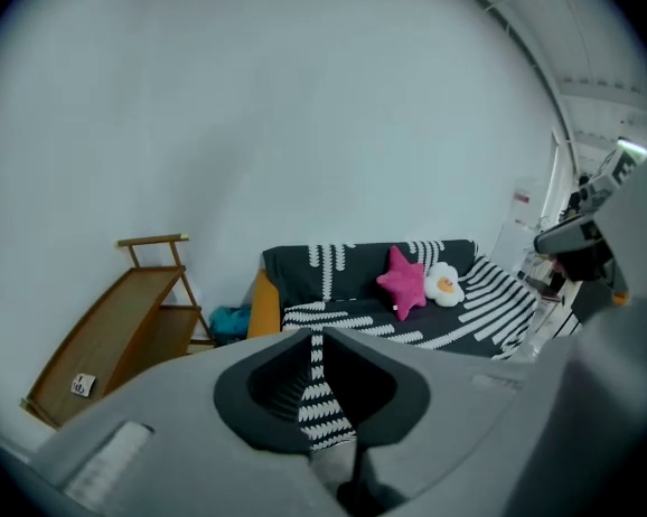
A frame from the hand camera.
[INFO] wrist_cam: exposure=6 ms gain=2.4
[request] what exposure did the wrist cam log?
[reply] The wrist cam logged an exposure of 6 ms.
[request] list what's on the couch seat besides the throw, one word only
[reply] Cushions
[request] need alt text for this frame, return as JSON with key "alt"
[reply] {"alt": "Wide-angle gripper view of a couch with a patterned throw and two cushions, beside a tilted wooden piece of furniture"}
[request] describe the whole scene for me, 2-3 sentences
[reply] A wide-angle view past a grey gripper with dark jaws shows a couch against a plain pale wall, covered with a black and white patterned throw. Two cushions sit on it, a pink star and a white flower with a yellow-orange center. A tilted wooden piece of furniture stands to the left, and there's some clutter at the far right.
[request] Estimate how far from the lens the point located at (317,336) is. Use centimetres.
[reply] Depth: 69.5 cm.
